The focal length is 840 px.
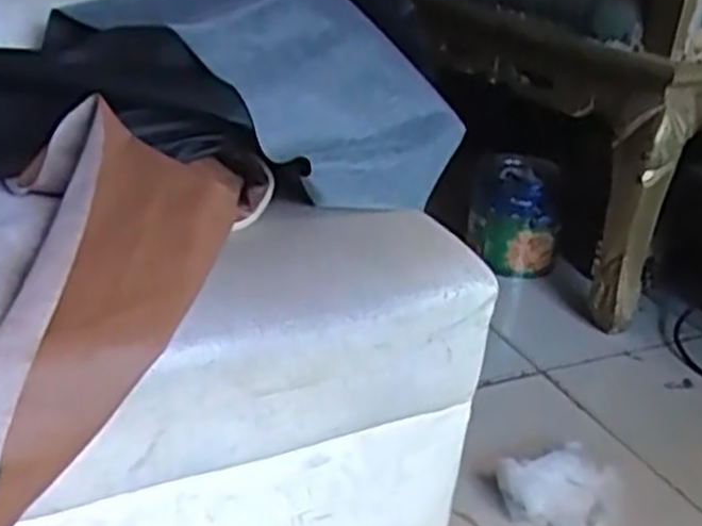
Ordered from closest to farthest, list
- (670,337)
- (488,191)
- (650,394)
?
(650,394) → (670,337) → (488,191)

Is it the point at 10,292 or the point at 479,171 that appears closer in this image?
the point at 10,292

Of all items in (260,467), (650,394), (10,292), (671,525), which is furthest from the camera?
(650,394)

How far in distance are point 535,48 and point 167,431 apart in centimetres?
87.5

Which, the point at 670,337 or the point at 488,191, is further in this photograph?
the point at 488,191

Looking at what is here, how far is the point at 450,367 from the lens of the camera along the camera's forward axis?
2.202 feet

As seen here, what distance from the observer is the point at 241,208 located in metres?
0.699

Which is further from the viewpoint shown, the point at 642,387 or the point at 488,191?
the point at 488,191

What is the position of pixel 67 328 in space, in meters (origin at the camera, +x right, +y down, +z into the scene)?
(-0.179, 0.041, 0.527)

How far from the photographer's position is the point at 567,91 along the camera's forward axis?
1206 millimetres

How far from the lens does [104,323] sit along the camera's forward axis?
53.9 centimetres

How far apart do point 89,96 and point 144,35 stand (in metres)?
0.094

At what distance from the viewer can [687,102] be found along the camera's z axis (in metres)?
1.088

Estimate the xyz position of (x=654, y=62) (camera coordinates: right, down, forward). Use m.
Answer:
(0.387, -0.256, 1.067)

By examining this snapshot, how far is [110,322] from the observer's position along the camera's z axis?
0.542 meters

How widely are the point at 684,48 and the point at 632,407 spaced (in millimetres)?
460

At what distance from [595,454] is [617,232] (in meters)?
0.367

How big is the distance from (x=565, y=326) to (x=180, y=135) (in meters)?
0.701

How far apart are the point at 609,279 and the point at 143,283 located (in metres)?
0.780

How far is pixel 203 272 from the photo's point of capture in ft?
1.970

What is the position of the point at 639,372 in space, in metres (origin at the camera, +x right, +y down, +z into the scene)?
(0.379, 0.143, 1.112)

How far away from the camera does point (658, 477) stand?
91.6 centimetres

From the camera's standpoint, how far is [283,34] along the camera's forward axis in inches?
29.01
